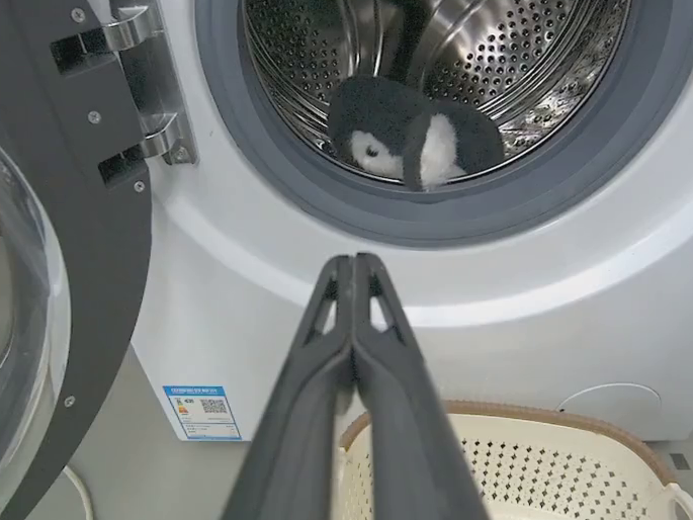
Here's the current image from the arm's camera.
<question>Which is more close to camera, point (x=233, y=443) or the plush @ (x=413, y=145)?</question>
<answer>plush @ (x=413, y=145)</answer>
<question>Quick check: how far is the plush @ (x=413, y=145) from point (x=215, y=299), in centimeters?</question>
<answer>24.3</answer>
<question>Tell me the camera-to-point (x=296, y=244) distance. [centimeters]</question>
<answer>44.6</answer>
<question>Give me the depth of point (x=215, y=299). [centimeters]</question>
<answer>46.8</answer>
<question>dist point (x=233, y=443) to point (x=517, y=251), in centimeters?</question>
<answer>44.6</answer>
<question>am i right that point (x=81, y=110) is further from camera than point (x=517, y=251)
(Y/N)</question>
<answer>N.</answer>
